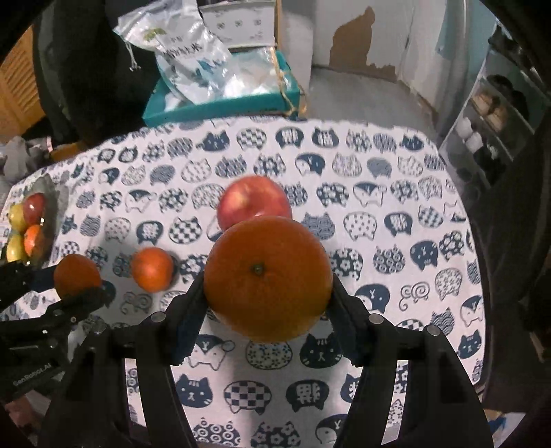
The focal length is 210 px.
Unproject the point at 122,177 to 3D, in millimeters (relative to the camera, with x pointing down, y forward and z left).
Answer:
(-69, 266, 221)

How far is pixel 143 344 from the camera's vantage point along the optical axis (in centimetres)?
5.7

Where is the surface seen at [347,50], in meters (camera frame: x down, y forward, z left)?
(-1.203, 1.041, -0.566)

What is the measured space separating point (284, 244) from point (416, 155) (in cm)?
29.7

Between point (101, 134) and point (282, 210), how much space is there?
0.73 metres

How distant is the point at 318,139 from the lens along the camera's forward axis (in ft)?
0.90

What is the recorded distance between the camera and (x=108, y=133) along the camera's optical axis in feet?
1.76

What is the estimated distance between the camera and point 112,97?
441 mm

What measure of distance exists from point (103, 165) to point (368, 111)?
118.4cm

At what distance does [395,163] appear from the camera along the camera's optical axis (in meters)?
0.26

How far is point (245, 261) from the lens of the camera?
0.299 ft

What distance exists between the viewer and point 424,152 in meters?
0.25

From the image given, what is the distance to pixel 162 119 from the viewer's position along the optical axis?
38.0cm

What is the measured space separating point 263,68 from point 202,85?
0.15m

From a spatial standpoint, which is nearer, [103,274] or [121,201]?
[103,274]

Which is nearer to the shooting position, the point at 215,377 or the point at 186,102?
the point at 215,377

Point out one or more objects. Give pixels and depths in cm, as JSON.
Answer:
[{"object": "larger orange", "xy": [268, 277], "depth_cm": 8.7}, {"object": "apple", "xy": [255, 201], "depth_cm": 18.4}]

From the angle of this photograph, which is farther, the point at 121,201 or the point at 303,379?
the point at 121,201
